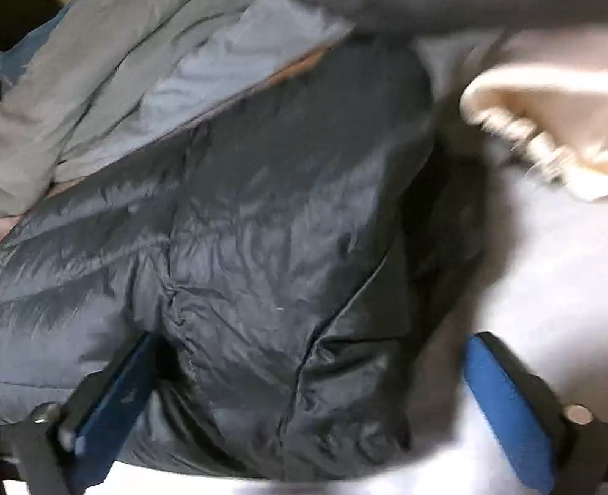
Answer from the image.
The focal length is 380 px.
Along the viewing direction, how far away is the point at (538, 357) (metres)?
0.094 m
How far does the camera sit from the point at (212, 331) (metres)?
0.103 m
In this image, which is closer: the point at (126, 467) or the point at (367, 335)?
The point at (367, 335)
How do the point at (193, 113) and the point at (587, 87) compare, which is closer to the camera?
The point at (587, 87)
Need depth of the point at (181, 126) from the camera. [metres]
0.465 m
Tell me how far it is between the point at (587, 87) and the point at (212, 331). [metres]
0.146 m
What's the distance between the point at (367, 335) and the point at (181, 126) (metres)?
0.454 m
